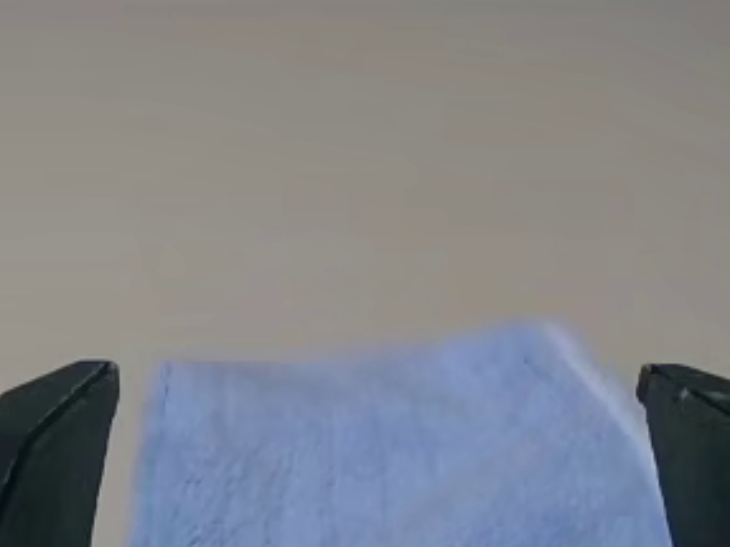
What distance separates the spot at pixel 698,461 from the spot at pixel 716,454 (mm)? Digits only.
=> 4
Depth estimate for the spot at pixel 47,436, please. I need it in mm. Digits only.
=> 97
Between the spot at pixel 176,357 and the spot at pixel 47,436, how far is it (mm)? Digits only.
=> 219
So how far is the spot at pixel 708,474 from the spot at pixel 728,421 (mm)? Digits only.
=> 6
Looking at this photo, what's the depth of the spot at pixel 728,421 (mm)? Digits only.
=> 105
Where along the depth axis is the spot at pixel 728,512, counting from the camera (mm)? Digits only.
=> 102
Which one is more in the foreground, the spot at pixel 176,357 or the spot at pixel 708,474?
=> spot at pixel 708,474
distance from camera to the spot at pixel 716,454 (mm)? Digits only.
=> 106
